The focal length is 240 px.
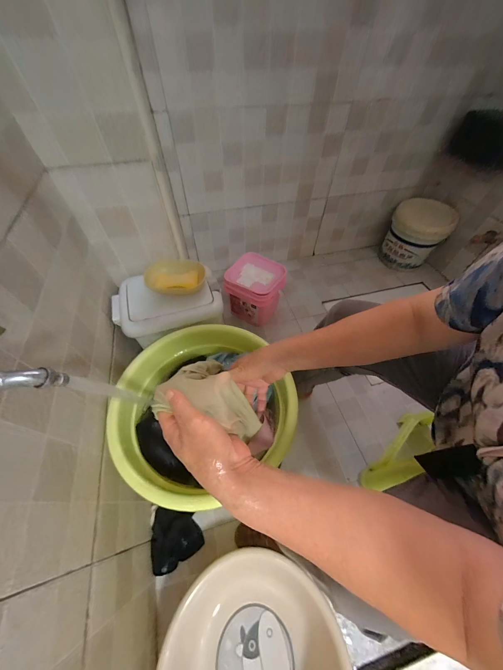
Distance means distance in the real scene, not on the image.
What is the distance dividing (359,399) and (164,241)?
2.559 ft

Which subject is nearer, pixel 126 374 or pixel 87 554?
pixel 87 554

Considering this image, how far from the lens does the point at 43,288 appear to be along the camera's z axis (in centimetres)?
36.6

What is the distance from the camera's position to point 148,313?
55.2 centimetres

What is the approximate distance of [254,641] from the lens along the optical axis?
0.478 metres

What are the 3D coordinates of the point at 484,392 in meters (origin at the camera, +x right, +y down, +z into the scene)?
(0.243, 0.061, 0.246)

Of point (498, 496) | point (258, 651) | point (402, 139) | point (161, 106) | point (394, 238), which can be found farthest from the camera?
point (394, 238)

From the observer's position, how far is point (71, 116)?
39.7 centimetres

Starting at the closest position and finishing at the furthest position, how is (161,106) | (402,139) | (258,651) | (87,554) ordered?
(87,554) < (258,651) < (161,106) < (402,139)

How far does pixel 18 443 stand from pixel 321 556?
340 mm

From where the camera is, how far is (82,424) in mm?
390

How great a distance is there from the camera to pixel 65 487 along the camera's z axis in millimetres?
327

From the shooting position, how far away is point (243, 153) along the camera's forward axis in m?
0.800

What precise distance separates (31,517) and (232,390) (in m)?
0.265

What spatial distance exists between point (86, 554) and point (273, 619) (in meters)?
0.434

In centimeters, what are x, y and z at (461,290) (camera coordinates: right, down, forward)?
(23.3, -5.0, 26.1)

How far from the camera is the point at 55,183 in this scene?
462mm

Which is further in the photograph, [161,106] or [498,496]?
[161,106]

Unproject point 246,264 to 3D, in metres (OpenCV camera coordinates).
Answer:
(-0.020, -0.266, 0.888)

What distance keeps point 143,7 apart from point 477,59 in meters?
0.959

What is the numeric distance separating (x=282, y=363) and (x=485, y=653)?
0.956ft

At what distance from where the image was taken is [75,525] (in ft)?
1.091

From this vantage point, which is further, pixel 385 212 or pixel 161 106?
pixel 385 212
